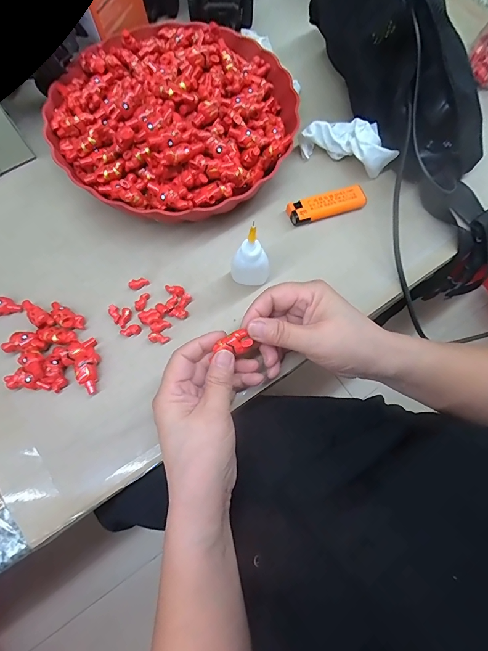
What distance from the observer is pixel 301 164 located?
381 mm

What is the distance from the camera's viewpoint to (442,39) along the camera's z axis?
313 mm

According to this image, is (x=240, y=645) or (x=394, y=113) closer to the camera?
(x=240, y=645)

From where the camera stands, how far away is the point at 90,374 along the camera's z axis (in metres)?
0.293

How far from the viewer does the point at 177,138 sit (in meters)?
0.294

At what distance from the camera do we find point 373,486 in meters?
0.241

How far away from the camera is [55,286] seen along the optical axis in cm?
32.8

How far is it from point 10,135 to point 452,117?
441 mm

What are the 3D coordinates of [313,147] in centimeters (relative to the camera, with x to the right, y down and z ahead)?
(7.6, -19.6, 37.8)

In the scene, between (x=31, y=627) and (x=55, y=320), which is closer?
(x=55, y=320)

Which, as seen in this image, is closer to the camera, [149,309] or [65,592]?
[149,309]

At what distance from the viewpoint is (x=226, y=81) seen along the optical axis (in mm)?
327

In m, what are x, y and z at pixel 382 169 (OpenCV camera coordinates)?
(0.147, -0.166, 0.366)

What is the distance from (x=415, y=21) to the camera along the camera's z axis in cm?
30.9

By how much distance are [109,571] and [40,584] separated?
19.2 cm

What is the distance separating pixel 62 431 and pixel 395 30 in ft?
1.524

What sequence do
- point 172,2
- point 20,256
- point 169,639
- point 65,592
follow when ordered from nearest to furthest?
point 169,639
point 20,256
point 172,2
point 65,592

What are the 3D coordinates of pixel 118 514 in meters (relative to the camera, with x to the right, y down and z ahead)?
(-0.121, 0.183, 0.333)

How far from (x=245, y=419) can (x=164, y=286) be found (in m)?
0.171

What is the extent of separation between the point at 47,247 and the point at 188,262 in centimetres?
14.1

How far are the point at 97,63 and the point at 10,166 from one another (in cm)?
14.1

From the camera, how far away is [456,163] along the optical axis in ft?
1.156

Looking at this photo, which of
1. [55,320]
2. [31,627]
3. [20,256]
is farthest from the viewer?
[31,627]
